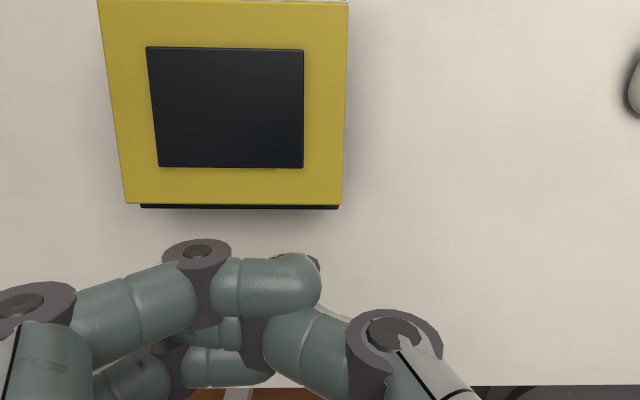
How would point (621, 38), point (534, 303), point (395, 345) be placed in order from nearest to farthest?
point (395, 345)
point (621, 38)
point (534, 303)

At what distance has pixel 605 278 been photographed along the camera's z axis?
13.81 inches

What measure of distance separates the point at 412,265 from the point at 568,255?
14.1 centimetres

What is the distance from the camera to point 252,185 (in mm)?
242

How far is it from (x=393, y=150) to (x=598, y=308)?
0.255 meters

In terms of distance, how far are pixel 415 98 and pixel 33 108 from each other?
0.295 metres

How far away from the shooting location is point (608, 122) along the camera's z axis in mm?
307

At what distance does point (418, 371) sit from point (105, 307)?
0.059 m

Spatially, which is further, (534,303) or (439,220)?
(534,303)

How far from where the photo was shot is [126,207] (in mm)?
317

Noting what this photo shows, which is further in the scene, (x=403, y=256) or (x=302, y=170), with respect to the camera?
(x=403, y=256)

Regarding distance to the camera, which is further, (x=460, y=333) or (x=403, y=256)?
(x=460, y=333)

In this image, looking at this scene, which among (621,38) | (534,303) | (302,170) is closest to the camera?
(302,170)

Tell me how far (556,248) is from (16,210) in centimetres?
46.6

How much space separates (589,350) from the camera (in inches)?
14.74

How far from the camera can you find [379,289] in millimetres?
347

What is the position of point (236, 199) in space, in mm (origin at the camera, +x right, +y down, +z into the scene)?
(-54, 0, 245)

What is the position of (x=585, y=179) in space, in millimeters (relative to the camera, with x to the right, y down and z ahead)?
(225, -17, 321)

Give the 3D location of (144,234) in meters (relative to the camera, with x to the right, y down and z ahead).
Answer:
(-0.150, 0.030, 0.324)

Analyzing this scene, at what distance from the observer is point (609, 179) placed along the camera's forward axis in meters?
0.322

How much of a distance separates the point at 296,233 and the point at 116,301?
10.06 inches

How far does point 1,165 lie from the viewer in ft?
0.995

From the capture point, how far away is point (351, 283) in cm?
34.4
